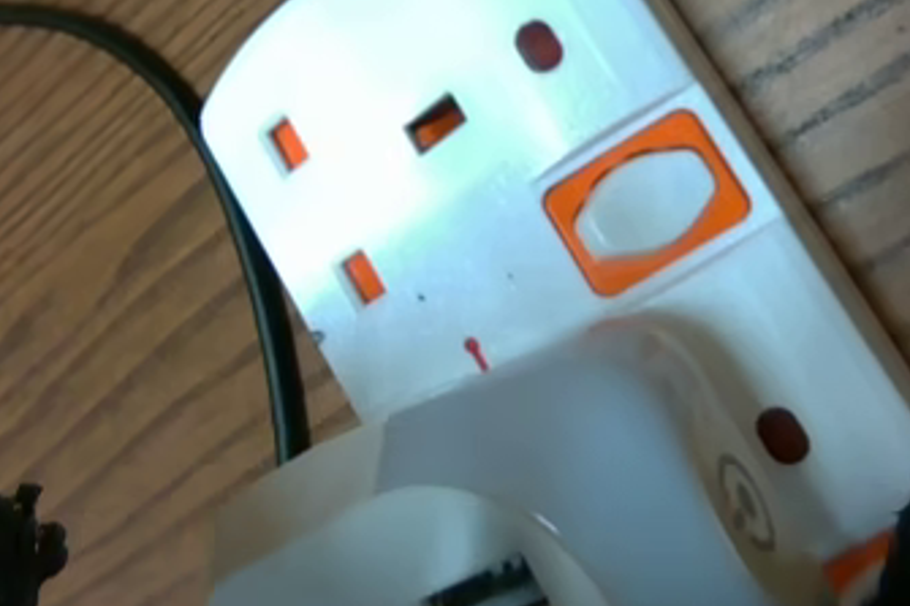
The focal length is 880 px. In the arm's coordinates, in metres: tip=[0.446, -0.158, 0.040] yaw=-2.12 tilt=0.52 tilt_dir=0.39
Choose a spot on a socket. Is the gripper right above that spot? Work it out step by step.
Socket: at (476, 275)
Going straight down, the gripper lands at: (465, 537)
Gap right in the picture ≈ -0.009 m
Gap up in the picture ≈ 0.024 m
Picture right, in the arm's axes = (cos(yaw), sin(yaw)) = (cos(-2.12), sin(-2.12)) = (-0.522, -0.853)
Picture up, in the arm's axes = (-sin(yaw), cos(yaw)) = (0.853, -0.522)
Move = gap right × picture right + gap up × picture up = -0.009 × (-0.522, -0.853) + 0.024 × (0.853, -0.522) = (0.025, -0.005) m
Target = tip + move = (0.446, -0.158) + (0.025, -0.005) = (0.471, -0.163) m
Distance to move = √(0.025² + (-0.005)²) = 0.025 m
Lined up (within 0.02 m)? 0.025 ≥ 0.02, so no
